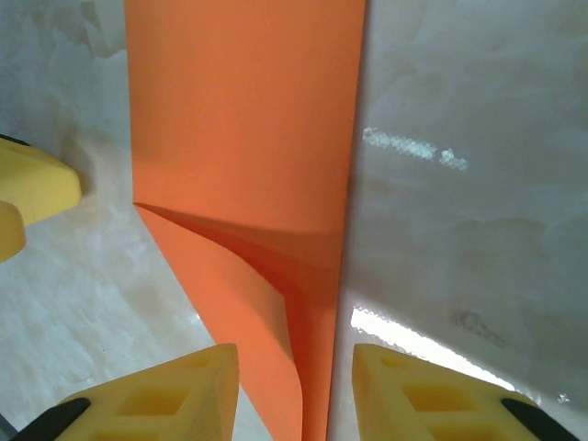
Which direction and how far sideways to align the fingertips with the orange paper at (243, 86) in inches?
0.7 inches to the left.
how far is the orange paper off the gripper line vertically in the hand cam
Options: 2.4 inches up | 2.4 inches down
2.4 inches up
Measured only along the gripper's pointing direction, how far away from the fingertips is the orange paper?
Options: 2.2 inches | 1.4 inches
2.2 inches
